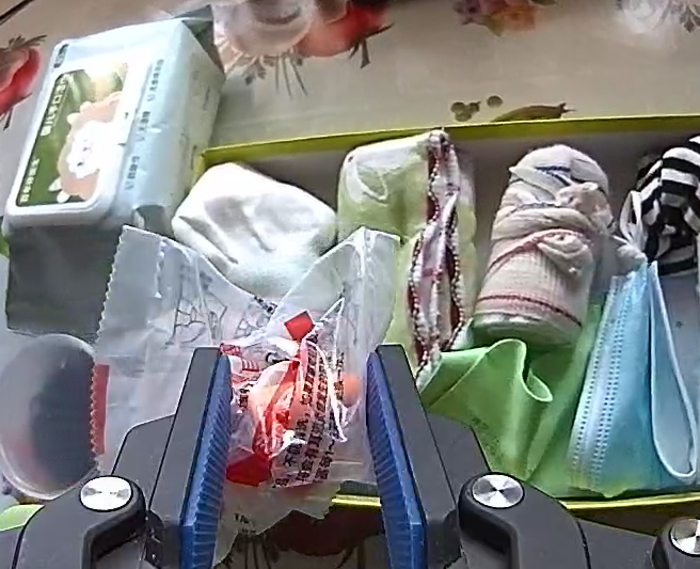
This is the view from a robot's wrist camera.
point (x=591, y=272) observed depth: 239 millimetres.
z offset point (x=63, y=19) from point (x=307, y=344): 281 millimetres.
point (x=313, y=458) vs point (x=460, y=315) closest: Point (x=313, y=458).
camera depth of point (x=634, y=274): 238 millimetres.
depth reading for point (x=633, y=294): 232 millimetres.
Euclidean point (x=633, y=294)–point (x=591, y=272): 18 millimetres.
